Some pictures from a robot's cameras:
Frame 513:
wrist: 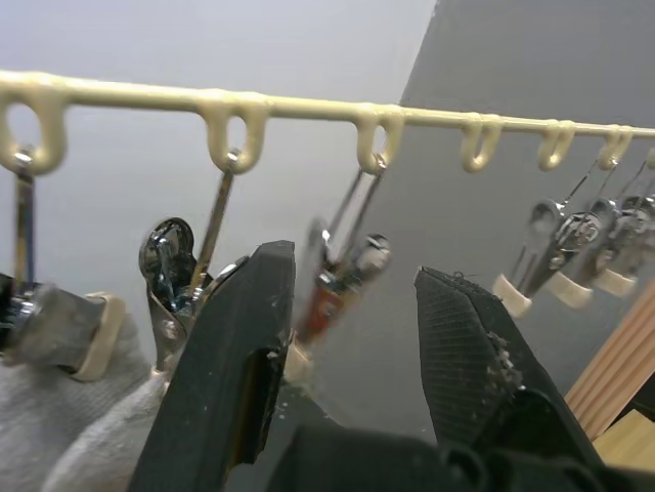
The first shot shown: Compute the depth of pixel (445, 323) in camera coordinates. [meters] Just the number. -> 0.09
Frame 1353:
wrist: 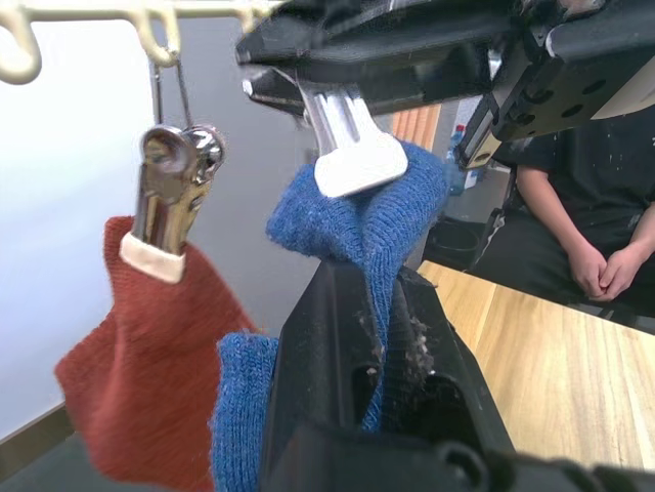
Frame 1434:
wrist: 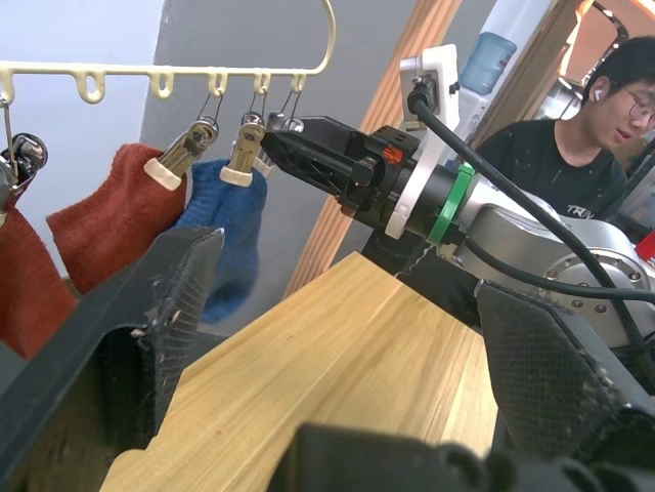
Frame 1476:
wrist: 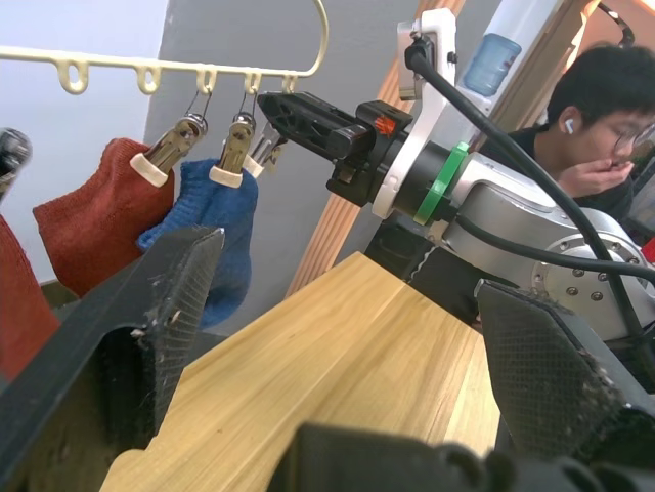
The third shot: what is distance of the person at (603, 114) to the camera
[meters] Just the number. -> 0.86
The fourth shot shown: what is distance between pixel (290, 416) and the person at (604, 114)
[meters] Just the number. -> 0.78
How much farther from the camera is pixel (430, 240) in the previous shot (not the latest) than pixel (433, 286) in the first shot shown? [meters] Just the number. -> 0.16
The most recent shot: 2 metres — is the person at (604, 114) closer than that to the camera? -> yep
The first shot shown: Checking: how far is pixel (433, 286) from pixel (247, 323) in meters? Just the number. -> 0.05
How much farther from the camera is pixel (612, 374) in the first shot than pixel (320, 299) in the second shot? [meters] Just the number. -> 0.40
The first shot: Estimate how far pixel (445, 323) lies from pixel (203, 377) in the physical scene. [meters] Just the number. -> 0.05
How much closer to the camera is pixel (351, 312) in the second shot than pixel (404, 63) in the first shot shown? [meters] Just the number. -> 0.80
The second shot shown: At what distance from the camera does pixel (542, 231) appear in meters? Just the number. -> 0.96
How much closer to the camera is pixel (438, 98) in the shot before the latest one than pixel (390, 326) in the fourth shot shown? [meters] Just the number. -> 0.26
